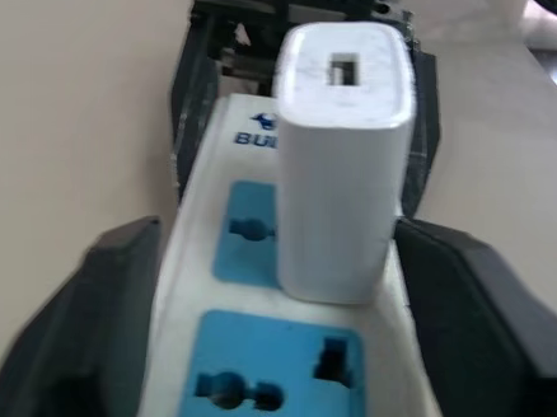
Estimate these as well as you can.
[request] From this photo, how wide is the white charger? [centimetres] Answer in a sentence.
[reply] That'd be about 2.2 centimetres.
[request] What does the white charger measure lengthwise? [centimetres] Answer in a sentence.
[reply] I make the white charger about 6.0 centimetres.
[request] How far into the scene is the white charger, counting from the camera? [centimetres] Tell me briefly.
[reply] About 9.8 centimetres.
